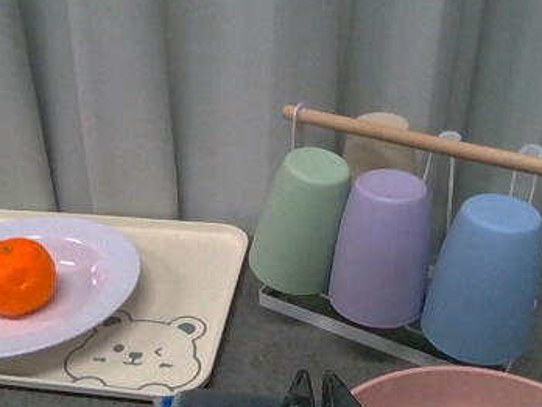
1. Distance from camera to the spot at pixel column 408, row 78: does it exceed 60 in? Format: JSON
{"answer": false}
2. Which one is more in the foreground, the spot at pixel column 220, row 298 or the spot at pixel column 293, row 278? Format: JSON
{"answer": "spot at pixel column 293, row 278"}
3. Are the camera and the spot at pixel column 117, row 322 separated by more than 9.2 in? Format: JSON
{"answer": true}
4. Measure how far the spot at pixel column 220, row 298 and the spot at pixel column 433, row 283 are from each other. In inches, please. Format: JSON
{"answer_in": 8.6}
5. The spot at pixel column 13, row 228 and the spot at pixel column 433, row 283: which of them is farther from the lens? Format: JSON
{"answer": "spot at pixel column 13, row 228"}
